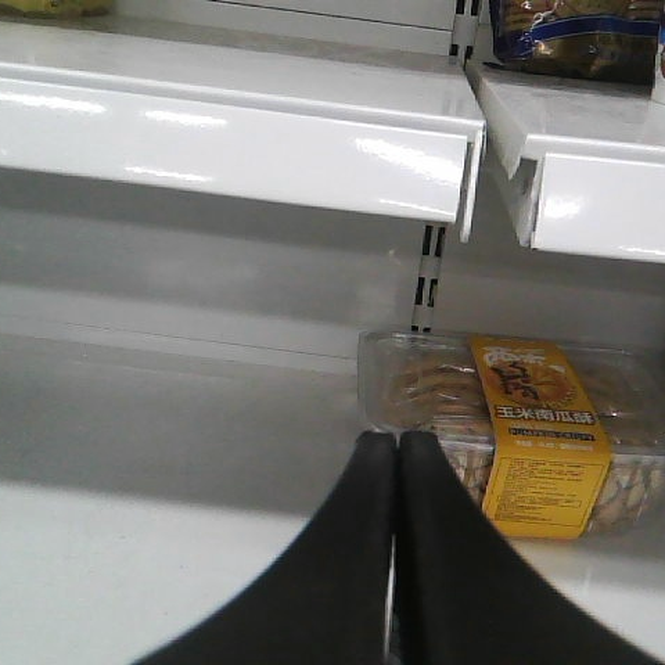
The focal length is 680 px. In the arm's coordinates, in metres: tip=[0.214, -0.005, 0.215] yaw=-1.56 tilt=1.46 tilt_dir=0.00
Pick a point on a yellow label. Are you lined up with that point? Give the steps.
Yellow label: at (553, 444)
Spot straight below the gripper: below the image
Offset right in the image ≈ 0.117 m
Offset up in the image ≈ 0.246 m
Image right, in the arm's axes = (cos(yaw), sin(yaw)) = (cos(-1.56), sin(-1.56)) = (0.011, -1.000)
Image up, in the arm's axes = (-sin(yaw), cos(yaw)) = (1.000, 0.011)
Move = offset right × image right + offset up × image up = 0.117 × (0.011, -1.000) + 0.246 × (1.000, 0.011) = (0.247, -0.114) m
New position = tip + move = (0.214, -0.005) + (0.247, -0.114) = (0.461, -0.119) m
Distance to move = √(0.247² + (-0.114)²) = 0.272 m
Lined up (within 0.02 m)? 0.272 ≥ 0.02, so no
